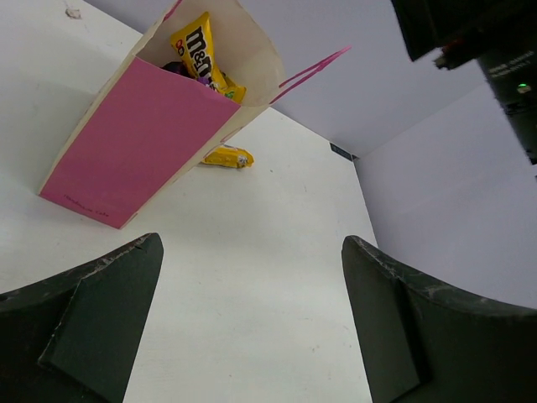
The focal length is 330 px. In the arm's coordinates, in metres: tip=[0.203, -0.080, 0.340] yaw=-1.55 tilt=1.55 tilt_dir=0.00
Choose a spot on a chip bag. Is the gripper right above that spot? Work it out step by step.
Chip bag: pixel (193, 42)
Where the gripper would land: (53, 360)
Gap right in the picture ~ -0.015 m, ignoring height (the point only appears right of the landing spot because of the viewpoint)
Gap up in the picture ~ 0.331 m
Picture right, in the arm's axes = (cos(yaw), sin(yaw)) = (cos(-1.55), sin(-1.55)) = (0.021, -1.000)
Picture up, in the arm's axes = (-sin(yaw), cos(yaw)) = (1.000, 0.021)
Move = gap right * picture right + gap up * picture up = -0.015 * (0.021, -1.000) + 0.331 * (1.000, 0.021) = (0.331, 0.022) m
Goal = tip + move = (0.203, -0.080) + (0.331, 0.022) = (0.534, -0.058) m
Length of the move = sqrt(0.331**2 + 0.022**2) = 0.332 m
Lined up (within 0.02 m)? 0.332 >= 0.02, so no
